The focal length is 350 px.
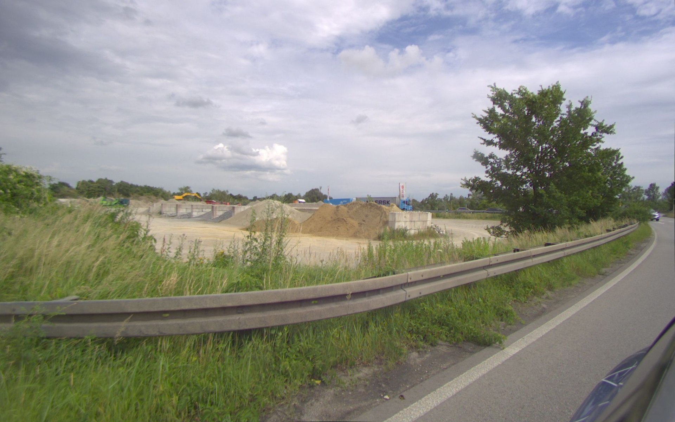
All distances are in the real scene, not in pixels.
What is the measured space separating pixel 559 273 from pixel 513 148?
12.7m

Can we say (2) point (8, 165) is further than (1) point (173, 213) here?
No

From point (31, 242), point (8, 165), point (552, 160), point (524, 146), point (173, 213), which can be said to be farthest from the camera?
point (173, 213)

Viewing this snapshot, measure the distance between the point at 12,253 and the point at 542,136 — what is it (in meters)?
18.3

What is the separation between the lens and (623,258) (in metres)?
10.7

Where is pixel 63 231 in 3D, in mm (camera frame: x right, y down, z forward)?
(-4000, 352, 5177)

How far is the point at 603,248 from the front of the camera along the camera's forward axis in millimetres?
10774

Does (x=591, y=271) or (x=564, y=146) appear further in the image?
(x=564, y=146)

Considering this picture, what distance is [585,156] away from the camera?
1597 cm

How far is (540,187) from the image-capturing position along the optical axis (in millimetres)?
15892

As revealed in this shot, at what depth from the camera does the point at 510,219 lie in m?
17.6

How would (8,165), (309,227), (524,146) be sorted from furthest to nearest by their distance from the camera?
(309,227)
(524,146)
(8,165)

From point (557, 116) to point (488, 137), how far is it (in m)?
3.07

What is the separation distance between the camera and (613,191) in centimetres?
4453

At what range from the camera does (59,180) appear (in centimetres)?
813

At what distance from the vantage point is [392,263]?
324 inches

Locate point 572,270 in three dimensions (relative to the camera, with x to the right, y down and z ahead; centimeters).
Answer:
(538, 137, 784)

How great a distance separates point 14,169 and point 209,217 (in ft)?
180

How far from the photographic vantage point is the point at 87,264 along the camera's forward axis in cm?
445

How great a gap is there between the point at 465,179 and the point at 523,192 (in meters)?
2.96

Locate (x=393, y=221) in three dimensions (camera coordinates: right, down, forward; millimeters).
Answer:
(5670, 1302, 32880)

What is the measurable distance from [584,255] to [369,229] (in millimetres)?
25368

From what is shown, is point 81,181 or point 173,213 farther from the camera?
point 173,213
